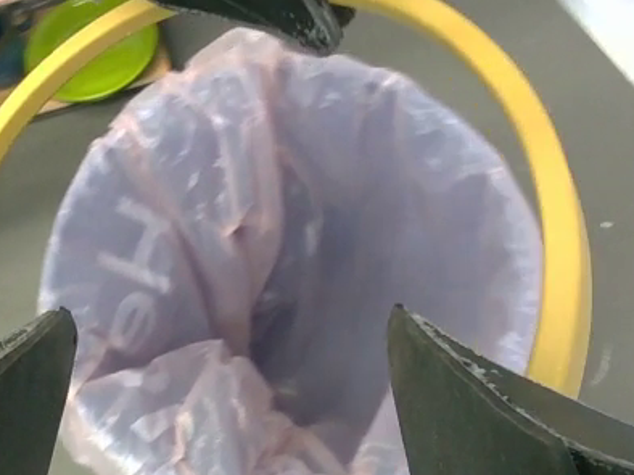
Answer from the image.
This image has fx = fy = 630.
Could you estimate how far the surface at (x=269, y=177) is from the camera? About 39.1 centimeters.
which one is more distant the surface at (x=353, y=2) or the surface at (x=596, y=367) The surface at (x=596, y=367).
Can you tell how far the surface at (x=554, y=421) is from the camera? About 8.9 centimeters.
What is the distance between the camera and the surface at (x=32, y=210)? About 64.3 centimeters.
Roughly how far is the surface at (x=554, y=421) from the surface at (x=269, y=456) in the actual scene? About 26.4 centimeters.
